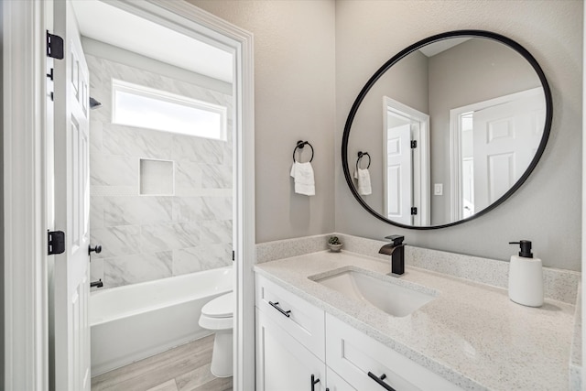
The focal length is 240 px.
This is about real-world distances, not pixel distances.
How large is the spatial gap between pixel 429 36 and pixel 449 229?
0.95m

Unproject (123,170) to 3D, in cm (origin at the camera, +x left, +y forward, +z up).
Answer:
(165, 234, 24)

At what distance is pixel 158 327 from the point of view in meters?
1.97

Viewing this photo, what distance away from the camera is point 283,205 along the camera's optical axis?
1.46 meters

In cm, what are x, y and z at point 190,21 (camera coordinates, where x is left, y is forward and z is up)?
(48, 113, 82)

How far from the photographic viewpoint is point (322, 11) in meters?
1.62

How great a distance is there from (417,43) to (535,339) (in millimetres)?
1289

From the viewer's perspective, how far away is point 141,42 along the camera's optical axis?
225cm

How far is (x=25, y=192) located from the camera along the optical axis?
79 centimetres

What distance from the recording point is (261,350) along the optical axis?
122cm

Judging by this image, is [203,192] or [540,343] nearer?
[540,343]

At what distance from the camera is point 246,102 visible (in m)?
1.29

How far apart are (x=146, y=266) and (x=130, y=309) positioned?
0.39 m

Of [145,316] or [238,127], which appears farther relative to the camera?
[145,316]

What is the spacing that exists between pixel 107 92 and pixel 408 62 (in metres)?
2.56

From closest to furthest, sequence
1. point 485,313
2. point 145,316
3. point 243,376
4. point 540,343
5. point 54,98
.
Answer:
point 540,343
point 485,313
point 54,98
point 243,376
point 145,316

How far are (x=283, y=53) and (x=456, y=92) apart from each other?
0.96m

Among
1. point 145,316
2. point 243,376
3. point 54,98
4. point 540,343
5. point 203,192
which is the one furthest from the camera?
point 203,192

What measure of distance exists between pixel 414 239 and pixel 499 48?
896 millimetres

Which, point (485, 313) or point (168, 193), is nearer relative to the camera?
point (485, 313)

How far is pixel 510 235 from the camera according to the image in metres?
0.96

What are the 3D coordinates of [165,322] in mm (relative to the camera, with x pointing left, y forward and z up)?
(1058, 1998, -1054)

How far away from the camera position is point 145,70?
8.07ft
